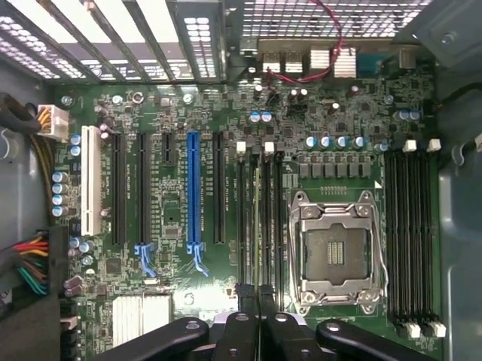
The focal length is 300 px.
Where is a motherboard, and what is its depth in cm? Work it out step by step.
Location: (199, 192)
Edge pixels: (57, 217), (437, 212)
Size in pixels = sqrt((437 - 57)^2 + (217 - 212)^2) = 380 px
True size: about 31.6 cm
Depth = focal length * true size / size in pixels = 300 * 31.6 / 380 = 24.9 cm
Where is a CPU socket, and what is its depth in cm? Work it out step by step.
Location: (337, 266)
Edge pixels: (338, 203), (338, 304)
Size in pixels = 304 - 203 = 101 px
True size: about 8.3 cm
Depth = focal length * true size / size in pixels = 300 * 8.3 / 101 = 24.7 cm
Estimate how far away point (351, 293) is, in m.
0.242
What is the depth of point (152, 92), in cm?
24.7
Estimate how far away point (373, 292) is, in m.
0.241
